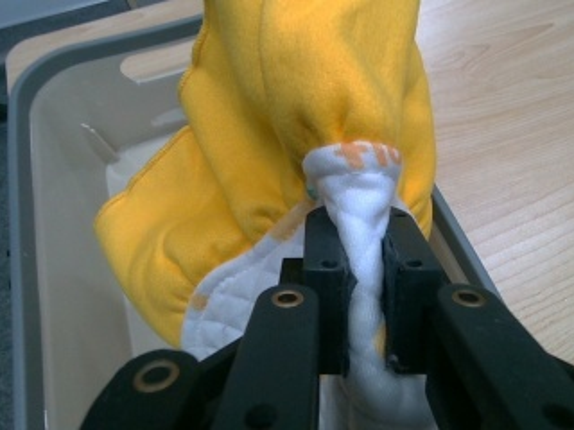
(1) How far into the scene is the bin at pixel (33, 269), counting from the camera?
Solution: About 7.5 in from the camera.
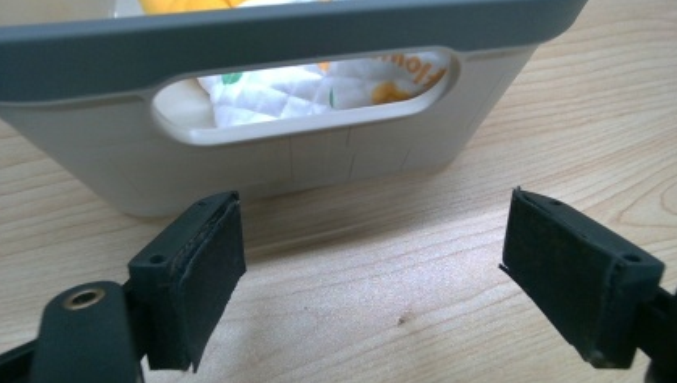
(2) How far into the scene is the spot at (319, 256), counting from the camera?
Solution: About 5.7 in from the camera.
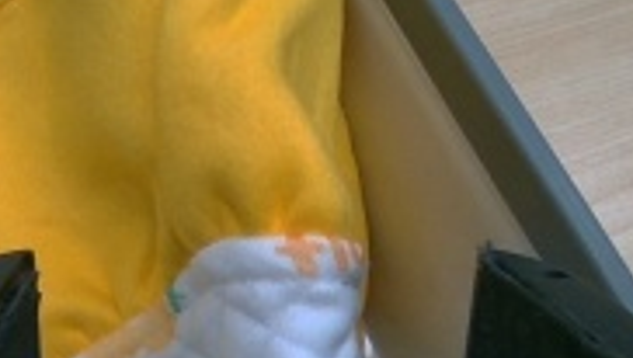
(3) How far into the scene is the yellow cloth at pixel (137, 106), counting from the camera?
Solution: About 4.8 in from the camera.
